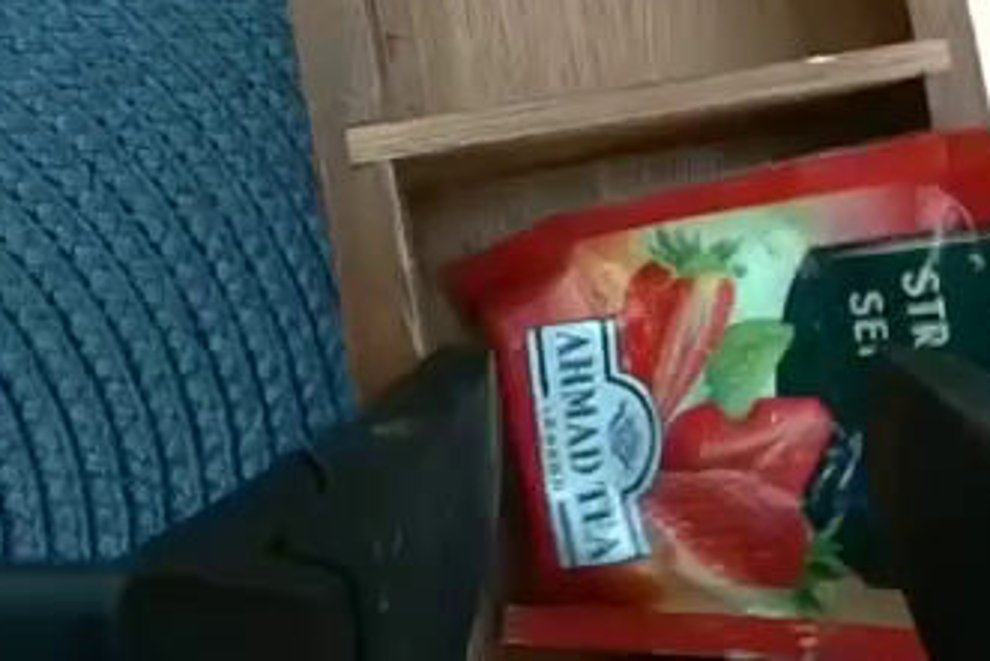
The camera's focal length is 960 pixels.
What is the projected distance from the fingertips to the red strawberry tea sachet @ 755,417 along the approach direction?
2.3 cm forward.
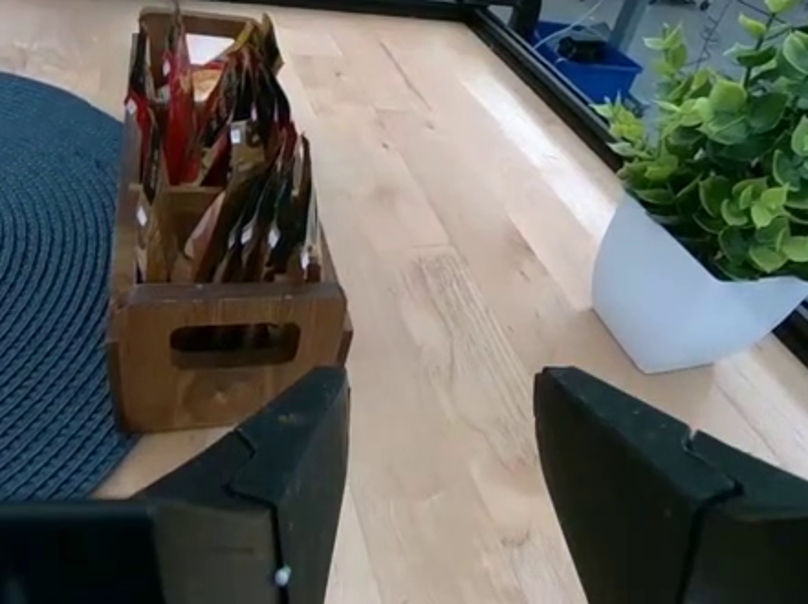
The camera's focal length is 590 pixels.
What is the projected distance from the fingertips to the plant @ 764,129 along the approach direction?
11.1 cm forward.
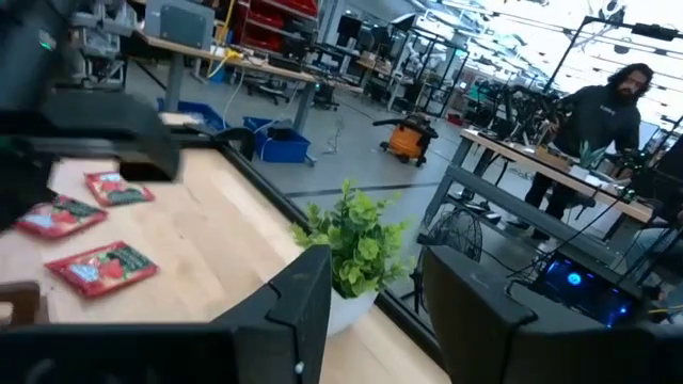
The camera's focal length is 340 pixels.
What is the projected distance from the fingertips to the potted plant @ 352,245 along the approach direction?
17.8 cm forward.
